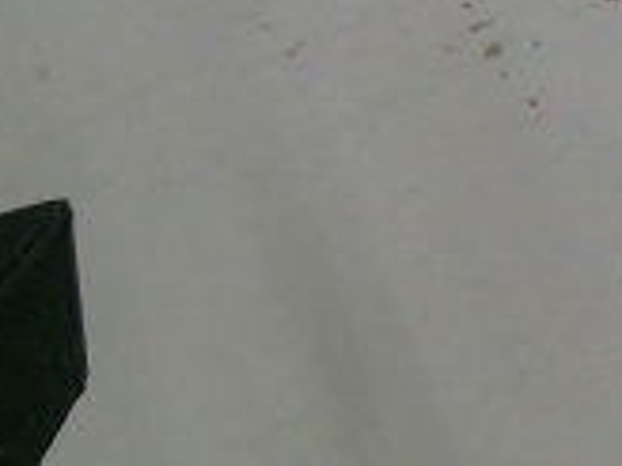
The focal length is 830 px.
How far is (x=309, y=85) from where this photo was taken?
0.27 metres

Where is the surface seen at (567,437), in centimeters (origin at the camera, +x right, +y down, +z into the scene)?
(7.6, 6.0, 24.2)

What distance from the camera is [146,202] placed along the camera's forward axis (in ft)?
0.88

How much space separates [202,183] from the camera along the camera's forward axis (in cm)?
26.8

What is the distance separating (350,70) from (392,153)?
1.28 inches

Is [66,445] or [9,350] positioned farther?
[66,445]

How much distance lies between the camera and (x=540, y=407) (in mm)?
245

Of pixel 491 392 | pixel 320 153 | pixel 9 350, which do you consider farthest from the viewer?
pixel 320 153

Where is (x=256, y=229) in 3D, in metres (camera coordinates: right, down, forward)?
(-0.017, -0.002, 0.263)

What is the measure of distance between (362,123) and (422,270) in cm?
5.3

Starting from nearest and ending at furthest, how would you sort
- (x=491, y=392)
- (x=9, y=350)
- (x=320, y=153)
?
(x=9, y=350) → (x=491, y=392) → (x=320, y=153)

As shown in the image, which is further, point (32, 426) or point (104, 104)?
point (104, 104)

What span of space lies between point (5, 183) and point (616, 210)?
19.7cm

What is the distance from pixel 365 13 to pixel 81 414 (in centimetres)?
15.9

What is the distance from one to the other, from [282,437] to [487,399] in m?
0.06

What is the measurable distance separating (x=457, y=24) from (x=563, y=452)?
0.466ft

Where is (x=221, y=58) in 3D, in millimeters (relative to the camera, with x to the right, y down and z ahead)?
(-30, -59, 278)

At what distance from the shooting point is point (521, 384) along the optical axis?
0.25 meters

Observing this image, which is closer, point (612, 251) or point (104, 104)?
point (612, 251)

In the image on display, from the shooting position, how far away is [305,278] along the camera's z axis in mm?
258

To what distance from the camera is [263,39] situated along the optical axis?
0.28m

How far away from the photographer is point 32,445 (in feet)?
0.28

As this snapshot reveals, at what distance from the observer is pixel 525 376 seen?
24.7 centimetres
